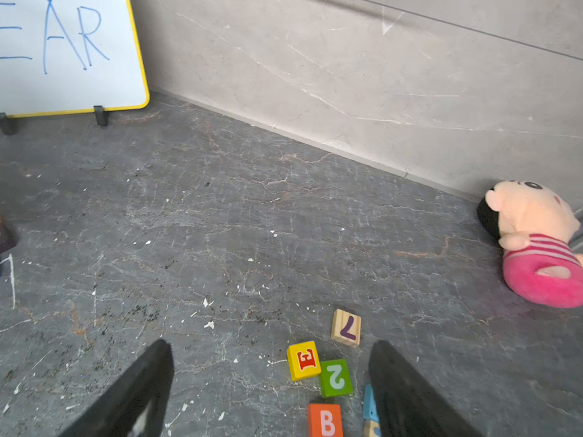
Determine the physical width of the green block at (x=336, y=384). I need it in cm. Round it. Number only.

3

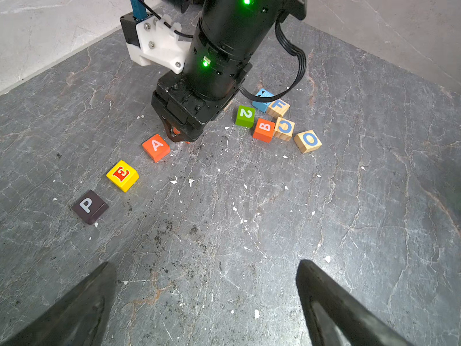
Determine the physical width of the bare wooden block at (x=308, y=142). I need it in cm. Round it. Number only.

3

